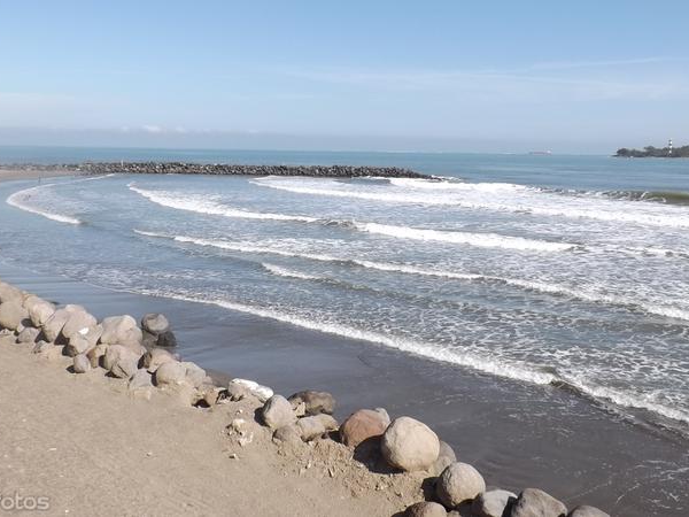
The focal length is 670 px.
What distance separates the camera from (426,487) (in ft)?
18.9

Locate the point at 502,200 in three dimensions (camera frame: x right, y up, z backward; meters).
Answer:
(8.07, 2.97, -34.91)

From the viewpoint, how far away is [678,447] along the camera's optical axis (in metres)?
6.98

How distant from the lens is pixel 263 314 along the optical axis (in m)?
12.0

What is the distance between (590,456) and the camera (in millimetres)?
6772

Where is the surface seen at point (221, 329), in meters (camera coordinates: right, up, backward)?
(-2.06, -1.18, -11.13)

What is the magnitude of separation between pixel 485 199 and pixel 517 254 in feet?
60.3

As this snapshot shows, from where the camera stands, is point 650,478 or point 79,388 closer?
point 650,478

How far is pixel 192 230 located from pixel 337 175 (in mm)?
42493

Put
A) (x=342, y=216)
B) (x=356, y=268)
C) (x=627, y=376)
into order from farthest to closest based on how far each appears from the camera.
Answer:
1. (x=342, y=216)
2. (x=356, y=268)
3. (x=627, y=376)

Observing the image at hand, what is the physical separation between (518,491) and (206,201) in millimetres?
30937

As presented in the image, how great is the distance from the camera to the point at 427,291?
13749 mm

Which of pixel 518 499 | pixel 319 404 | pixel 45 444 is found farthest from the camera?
pixel 319 404

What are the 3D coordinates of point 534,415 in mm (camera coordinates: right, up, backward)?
(2147, -1775, -7733)

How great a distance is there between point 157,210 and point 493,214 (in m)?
14.8

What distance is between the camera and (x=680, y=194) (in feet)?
118

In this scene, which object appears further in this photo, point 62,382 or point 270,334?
point 270,334

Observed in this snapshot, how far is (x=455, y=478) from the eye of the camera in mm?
5481

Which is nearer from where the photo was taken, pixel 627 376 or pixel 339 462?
pixel 339 462

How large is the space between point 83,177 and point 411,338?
54.7 meters

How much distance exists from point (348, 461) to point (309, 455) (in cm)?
38

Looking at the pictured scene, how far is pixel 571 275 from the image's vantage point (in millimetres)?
15258

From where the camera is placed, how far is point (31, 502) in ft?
17.1
